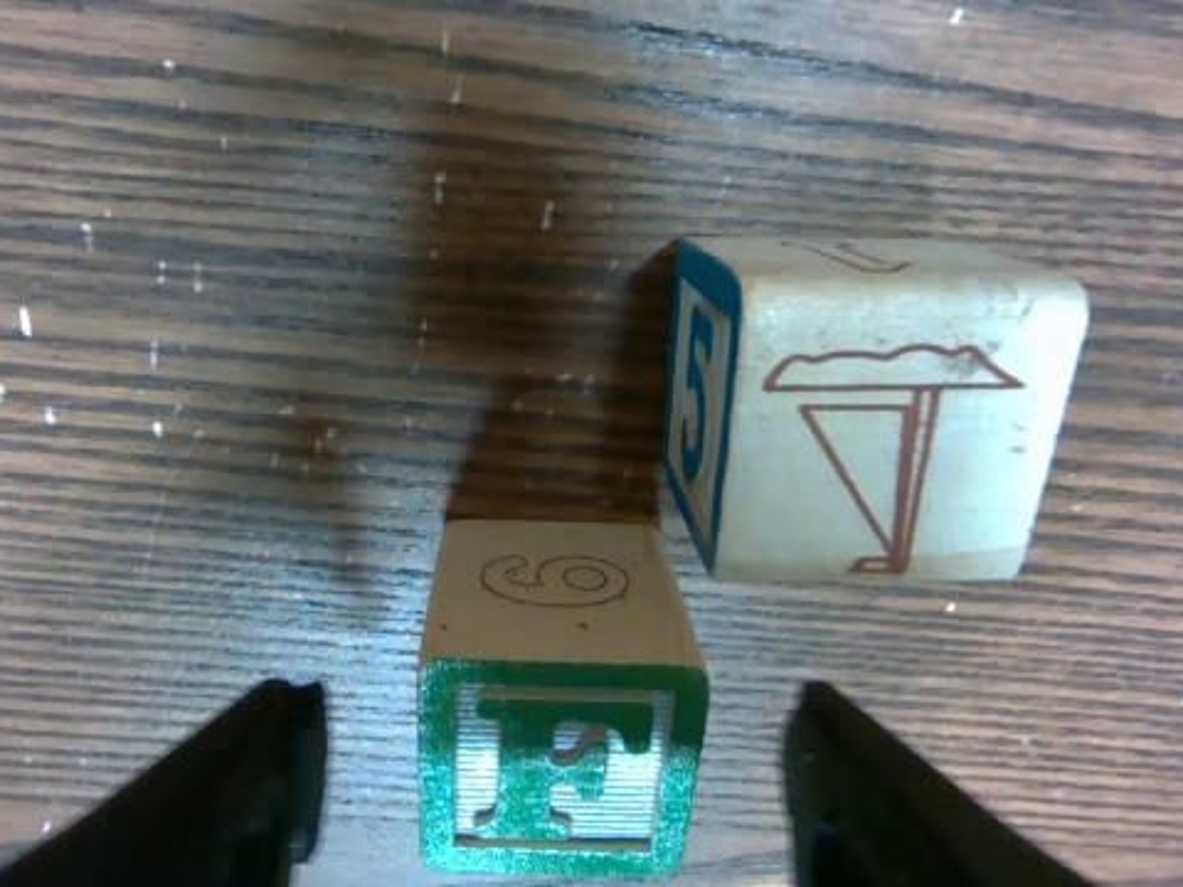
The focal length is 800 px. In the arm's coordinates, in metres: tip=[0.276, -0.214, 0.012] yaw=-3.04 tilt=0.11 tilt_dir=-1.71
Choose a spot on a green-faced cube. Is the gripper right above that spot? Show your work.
Green-faced cube: at (560, 651)
Going straight down, the gripper lands at: (519, 728)
Error right in the picture ≈ 0.004 m
Error up in the picture ≈ 0.016 m
Picture right, in the arm's axes = (cos(yaw), sin(yaw)) = (cos(-3.04), sin(-3.04)) = (-0.995, -0.101)
Picture up, in the arm's axes = (-sin(yaw), cos(yaw)) = (0.101, -0.995)
Move = error right × picture right + error up × picture up = 0.004 × (-0.995, -0.101) + 0.016 × (0.101, -0.995) = (-0.002, -0.016) m
Goal = tip + move = (0.276, -0.214) + (-0.002, -0.016) = (0.274, -0.230) m
Distance to move = √((-0.002)² + (-0.016)²) = 0.016 m
Lined up (within 0.02 m)? 0.016 < 0.02, so yes
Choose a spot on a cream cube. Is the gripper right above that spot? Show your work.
Cream cube: at (878, 353)
Going straight down, the gripper lands at: (519, 728)
Error right in the picture ≈ 0.031 m
Error up in the picture ≈ 0.048 m
Picture right, in the arm's axes = (cos(yaw), sin(yaw)) = (cos(-3.04), sin(-3.04)) = (-0.995, -0.101)
Picture up, in the arm's axes = (-sin(yaw), cos(yaw)) = (0.101, -0.995)
Move = error right × picture right + error up × picture up = 0.031 × (-0.995, -0.101) + 0.048 × (0.101, -0.995) = (-0.026, -0.051) m
Goal = tip + move = (0.276, -0.214) + (-0.026, -0.051) = (0.250, -0.265) m
Distance to move = √((-0.026)² + (-0.051)²) = 0.057 m
Lined up (within 0.02 m)? 0.057 ≥ 0.02, so no
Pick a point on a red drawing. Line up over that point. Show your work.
Red drawing: at (922, 370)
Going straight down, the gripper lands at: (519, 728)
Error right in the picture ≈ 0.035 m
Error up in the picture ≈ 0.047 m
Picture right, in the arm's axes = (cos(yaw), sin(yaw)) = (cos(-3.04), sin(-3.04)) = (-0.995, -0.101)
Picture up, in the arm's axes = (-sin(yaw), cos(yaw)) = (0.101, -0.995)
Move = error right × picture right + error up × picture up = 0.035 × (-0.995, -0.101) + 0.047 × (0.101, -0.995) = (-0.030, -0.050) m
Goal = tip + move = (0.276, -0.214) + (-0.030, -0.050) = (0.246, -0.264) m
Distance to move = √((-0.030)² + (-0.050)²) = 0.058 m
Already lined up (within 0.02 m)? 0.058 ≥ 0.02, so no
